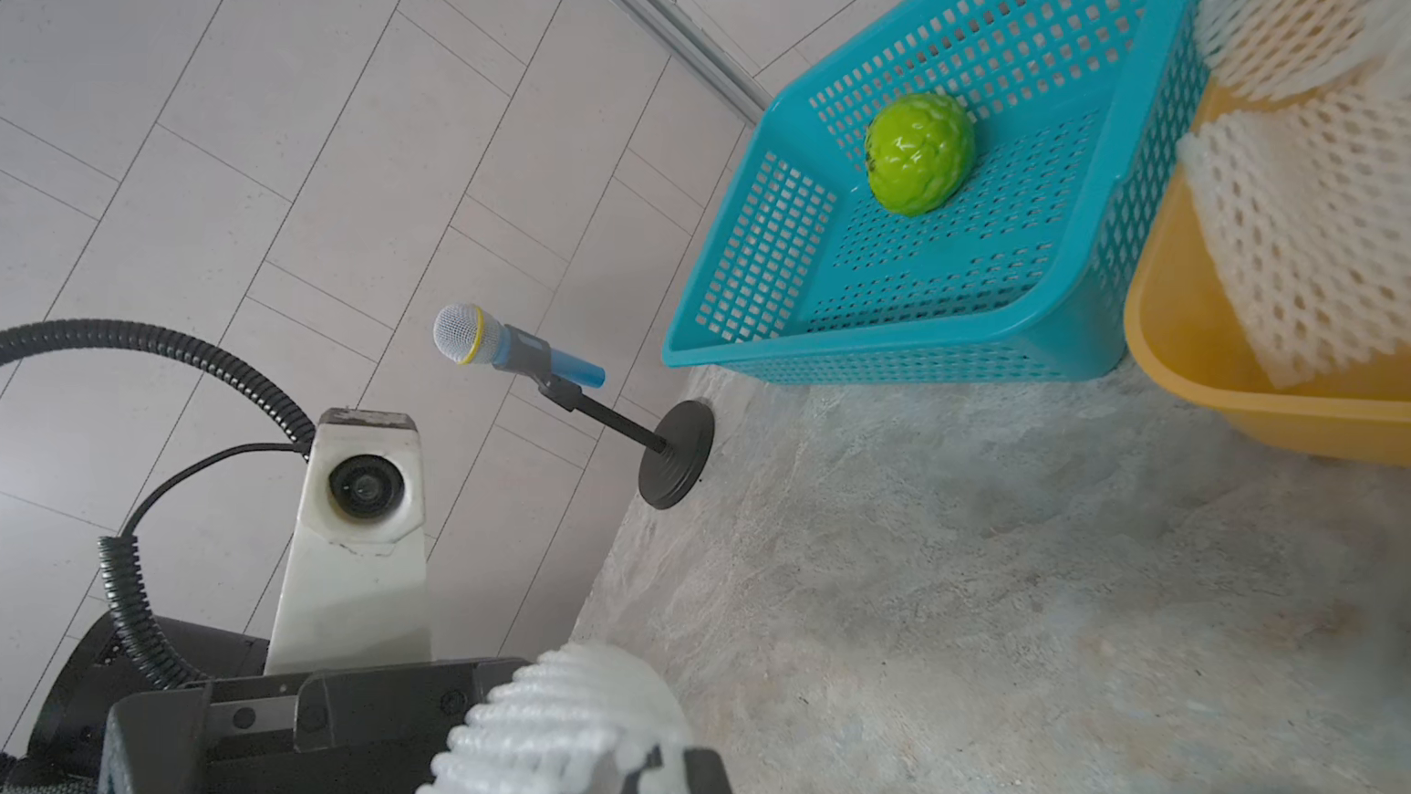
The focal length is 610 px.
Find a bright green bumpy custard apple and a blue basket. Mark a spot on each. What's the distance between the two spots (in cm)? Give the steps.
Bright green bumpy custard apple: at (918, 135), depth ~ 42.6 cm
Blue basket: at (833, 291), depth ~ 54.5 cm
Gap in the image plane ~ 8.2 cm
Depth gap = 54.5 - 42.6 = 11.9 cm
Distance = sqrt(gap in the image plane**2 + depth gap**2) = sqrt(8.2**2 + 11.9**2) = 14.5 cm
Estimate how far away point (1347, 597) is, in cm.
21.4
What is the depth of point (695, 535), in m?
0.57
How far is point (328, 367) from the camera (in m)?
0.64
